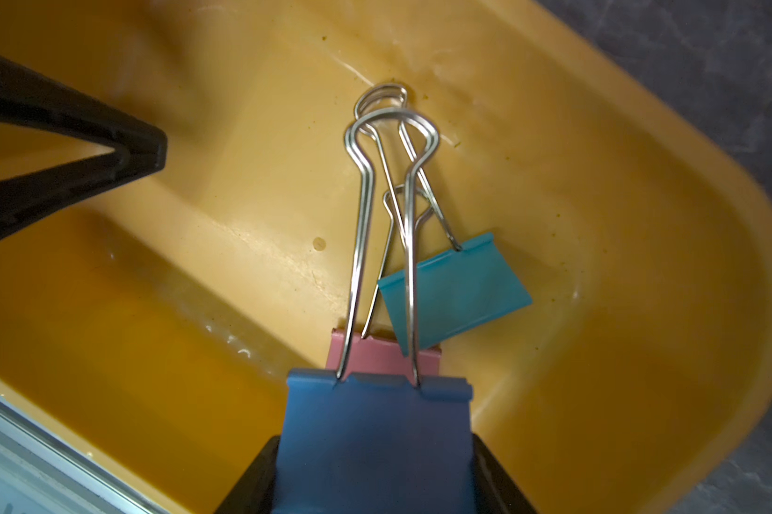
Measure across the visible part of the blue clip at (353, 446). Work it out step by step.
True span ≈ 4.9 cm
Opposite edges: (280, 440), (472, 457)
Apparent span = √((472 − 280)² + (457 − 440)²) = 193 px
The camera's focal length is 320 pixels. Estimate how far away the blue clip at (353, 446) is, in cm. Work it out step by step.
Depth = focal length × true span ÷ apparent span = 320 × 4.9 ÷ 193 = 8.1 cm
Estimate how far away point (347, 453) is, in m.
0.080
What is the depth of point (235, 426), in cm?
15.1
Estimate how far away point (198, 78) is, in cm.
13.8
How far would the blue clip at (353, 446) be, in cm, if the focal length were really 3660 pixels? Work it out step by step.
Depth = focal length × true span ÷ apparent span = 3660 × 4.9 ÷ 193 = 92.9 cm
